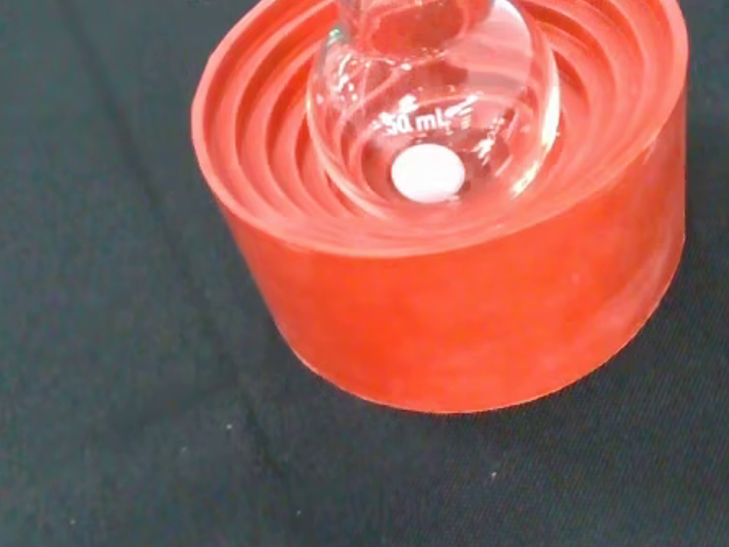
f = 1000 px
How far off is the spot at <574, 523> from whoever took this picture? I need it in cm. Round it.
Roughly 18 cm
What depth does the camera see the spot at <327, 191> at? I need it in cm. Round it.
Roughly 20 cm
The small white pill-shaped stir bar at <424, 175> — depth? I need it in cm. Round it.
Roughly 18 cm
What distance separates the spot at <267, 227> from the camera? I need it in cm. Round it.
Roughly 17 cm
What is the direct line distance between the spot at <295, 418> and the small white pill-shaped stir bar at <424, 175>? I need it in cm. Round it.
Roughly 6 cm
Does the gap between the lens and the spot at <295, 418> exceed 10 cm? Yes or no?
Yes
